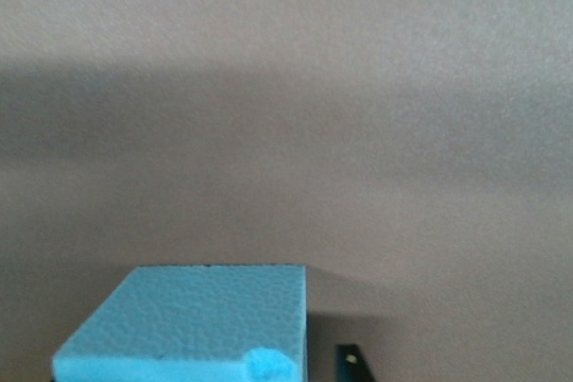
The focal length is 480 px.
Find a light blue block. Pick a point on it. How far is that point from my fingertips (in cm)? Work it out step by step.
Where the fingertips would meet: pixel (219, 358), depth ≈ 16.4 cm
Light blue block: pixel (180, 380), depth ≈ 10.6 cm
Ahead = object depth - fingertip depth = 10.6 - 16.4 = -5.8 cm
Right of the fingertips ≈ -0.5 cm
Down from the fingertips ≈ -1.6 cm
Straight-line distance = √(ahead² + right² + down²) = √((-5.8)² + (-0.5)² + (-1.6)²) = 6.0 cm
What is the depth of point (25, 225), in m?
0.167
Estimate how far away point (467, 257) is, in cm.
15.1
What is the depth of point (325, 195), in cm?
15.2
